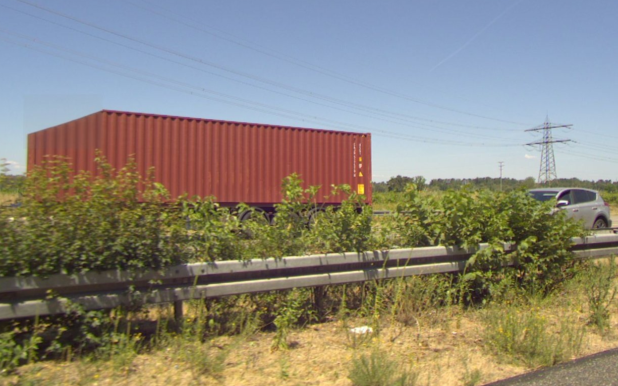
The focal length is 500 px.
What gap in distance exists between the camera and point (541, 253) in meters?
6.43

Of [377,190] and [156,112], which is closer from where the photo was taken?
[156,112]

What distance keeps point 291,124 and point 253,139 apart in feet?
5.49

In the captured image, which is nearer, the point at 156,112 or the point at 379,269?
the point at 379,269

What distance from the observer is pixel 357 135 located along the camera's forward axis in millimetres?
20039

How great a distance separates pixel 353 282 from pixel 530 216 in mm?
2373

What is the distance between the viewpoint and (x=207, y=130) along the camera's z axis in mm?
16811

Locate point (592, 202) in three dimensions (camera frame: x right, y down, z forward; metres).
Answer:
(8.77, 0.29, 15.36)

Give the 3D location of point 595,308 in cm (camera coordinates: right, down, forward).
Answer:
(299, 115, 521)

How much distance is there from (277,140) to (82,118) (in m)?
6.50

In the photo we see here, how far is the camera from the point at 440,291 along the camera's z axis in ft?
17.2

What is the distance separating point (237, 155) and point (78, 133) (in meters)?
5.30

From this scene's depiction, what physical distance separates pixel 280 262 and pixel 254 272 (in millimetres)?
261

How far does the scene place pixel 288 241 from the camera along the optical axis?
202 inches

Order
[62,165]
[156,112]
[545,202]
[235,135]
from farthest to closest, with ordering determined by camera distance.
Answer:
[235,135]
[156,112]
[545,202]
[62,165]

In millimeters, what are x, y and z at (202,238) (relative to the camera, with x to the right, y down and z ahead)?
(-982, 400, 4574)

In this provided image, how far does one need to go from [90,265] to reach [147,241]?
17.7 inches

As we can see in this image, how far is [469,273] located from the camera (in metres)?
5.63

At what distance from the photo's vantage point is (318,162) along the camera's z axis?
62.3 feet

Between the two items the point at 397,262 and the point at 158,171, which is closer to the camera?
the point at 397,262

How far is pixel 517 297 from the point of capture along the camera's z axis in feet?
18.5

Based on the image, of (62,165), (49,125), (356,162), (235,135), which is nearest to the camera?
(62,165)

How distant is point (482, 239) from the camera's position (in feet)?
20.1
